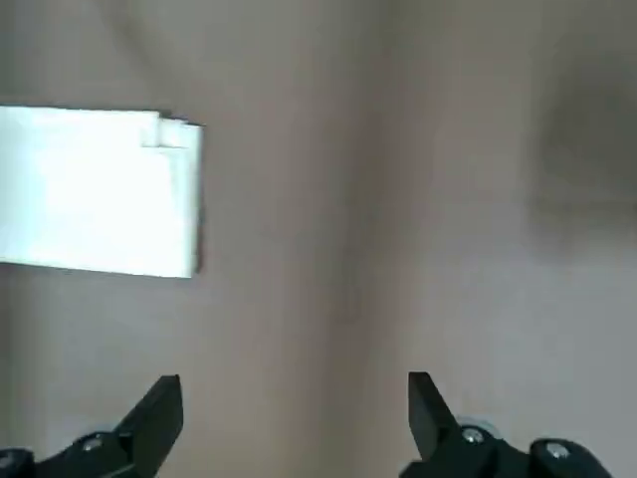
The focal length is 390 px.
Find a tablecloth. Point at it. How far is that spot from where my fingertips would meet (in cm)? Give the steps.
Where the fingertips would meet: at (298, 375), depth ≈ 15.6 cm
Tablecloth: at (94, 189), depth ≈ 62.9 cm
Forward = object depth - fingertip depth = 62.9 - 15.6 = 47.3 cm
Right of the fingertips ≈ -36.2 cm
Down from the fingertips ≈ -13.8 cm
Total distance = √(forward² + right² + down²) = √(47.3² + (-36.2)² + (-13.8)²) = 61.1 cm
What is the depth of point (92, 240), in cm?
64.0
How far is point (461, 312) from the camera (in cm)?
62.0
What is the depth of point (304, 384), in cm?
64.9
